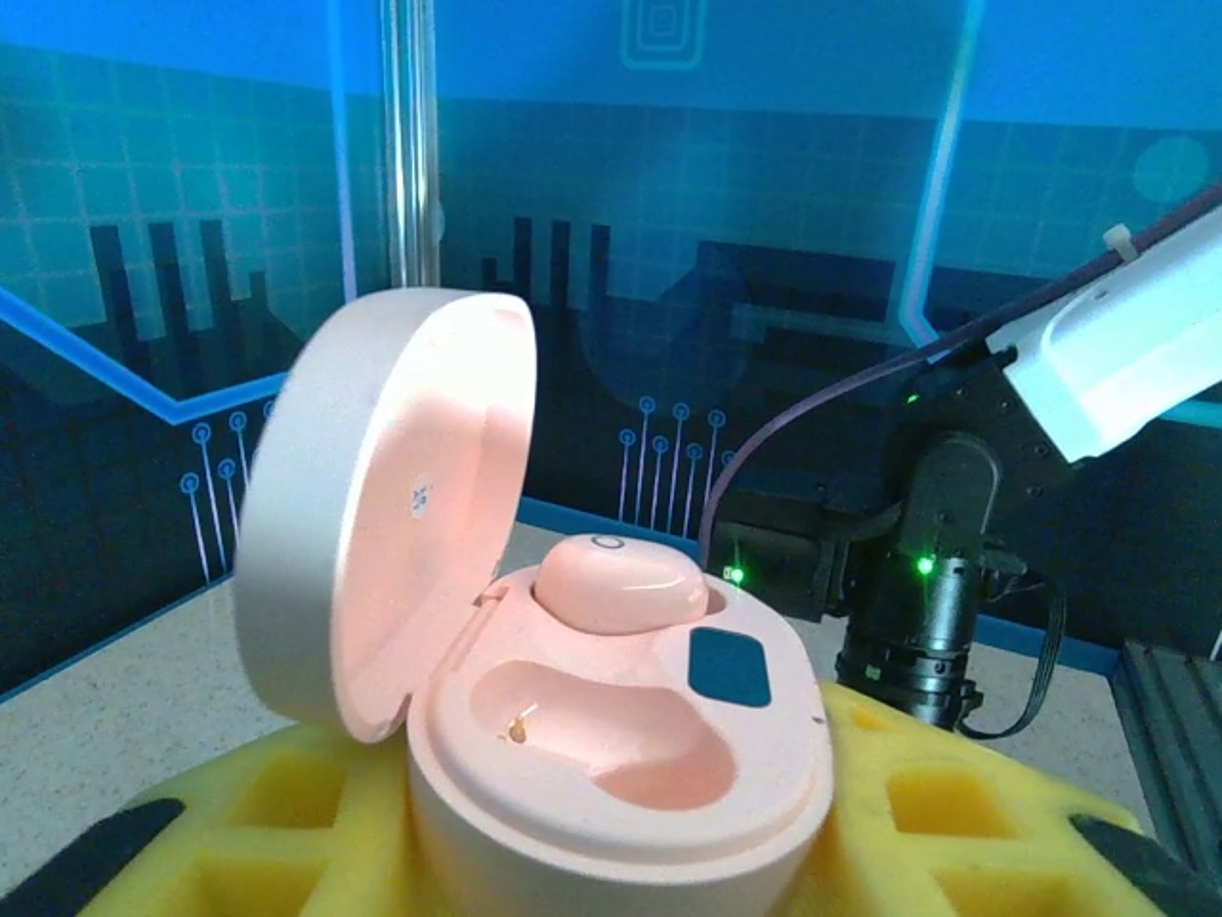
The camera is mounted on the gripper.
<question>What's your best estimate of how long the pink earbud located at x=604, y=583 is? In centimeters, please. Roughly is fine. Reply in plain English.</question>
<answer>Looks like 2 cm.</answer>
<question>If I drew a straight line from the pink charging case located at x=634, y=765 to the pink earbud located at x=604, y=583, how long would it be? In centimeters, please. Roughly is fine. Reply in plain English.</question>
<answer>I'd say 2 cm.</answer>
